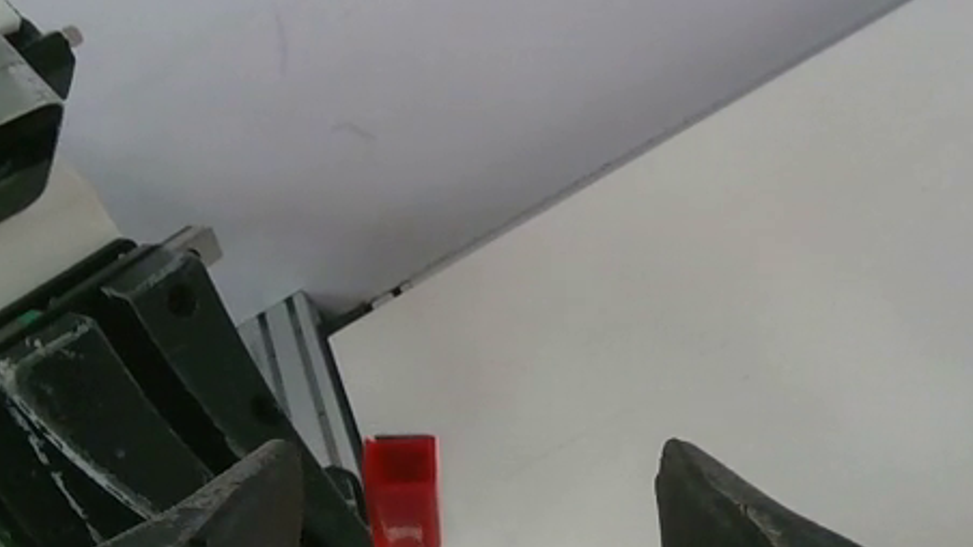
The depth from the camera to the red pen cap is 15 centimetres.
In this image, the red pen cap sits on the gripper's left.
